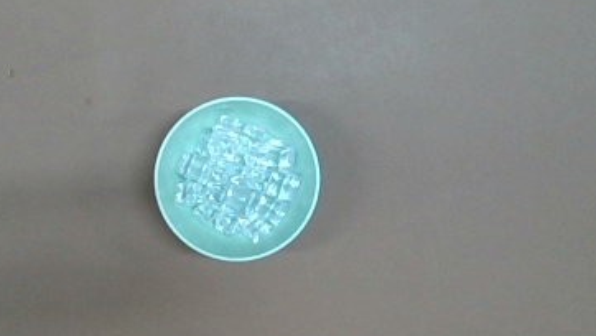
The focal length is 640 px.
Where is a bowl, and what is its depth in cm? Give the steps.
Pixel: (236, 177)
Edges: (154, 179), (320, 179)
Size in the image = 320 - 154 = 166 px
Physical size ≈ 13.9 cm
Distance = focal length * physical size / size in the image = 640 * 13.9 / 166 = 53.6 cm
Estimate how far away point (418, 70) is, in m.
0.562
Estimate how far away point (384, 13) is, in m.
0.556
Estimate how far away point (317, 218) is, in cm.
57.5
